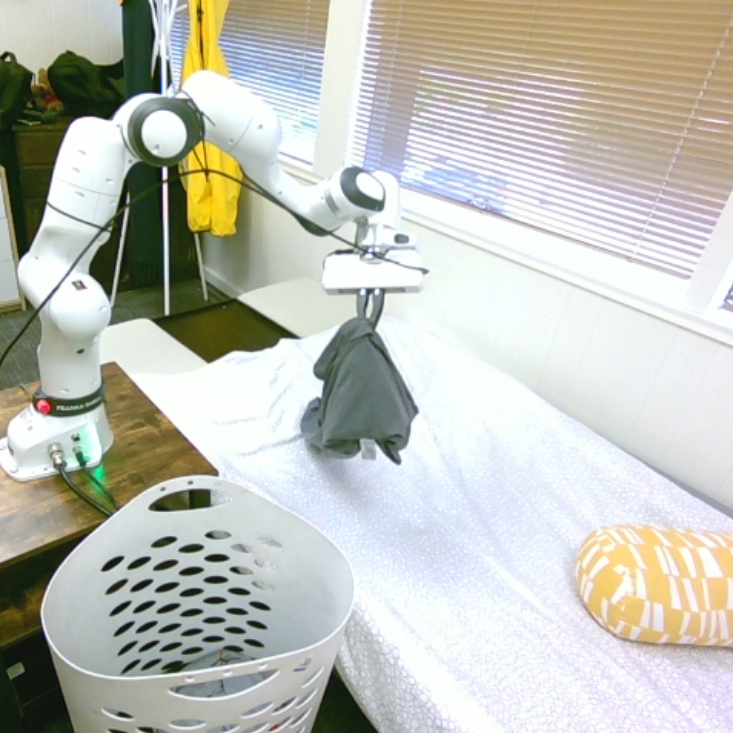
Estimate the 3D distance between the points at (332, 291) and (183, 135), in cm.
43.4
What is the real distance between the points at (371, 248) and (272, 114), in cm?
31.4
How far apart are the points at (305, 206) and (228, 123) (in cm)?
27.0
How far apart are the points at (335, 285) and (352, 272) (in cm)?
4.1
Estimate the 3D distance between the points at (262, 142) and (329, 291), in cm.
32.5
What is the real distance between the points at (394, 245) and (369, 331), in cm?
17.5
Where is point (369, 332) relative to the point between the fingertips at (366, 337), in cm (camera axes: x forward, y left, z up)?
-1.2, -0.4, 0.8
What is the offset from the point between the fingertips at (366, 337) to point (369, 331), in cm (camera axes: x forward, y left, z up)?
-1.1, -0.4, 1.1
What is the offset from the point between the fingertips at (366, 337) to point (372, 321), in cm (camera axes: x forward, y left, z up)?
-0.7, -1.1, 2.9
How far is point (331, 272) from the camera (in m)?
1.221
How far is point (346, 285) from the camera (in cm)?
119.9
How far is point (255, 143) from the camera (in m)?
1.035
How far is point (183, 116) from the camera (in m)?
0.930
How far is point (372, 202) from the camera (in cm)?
115.7
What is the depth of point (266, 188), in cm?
117.0
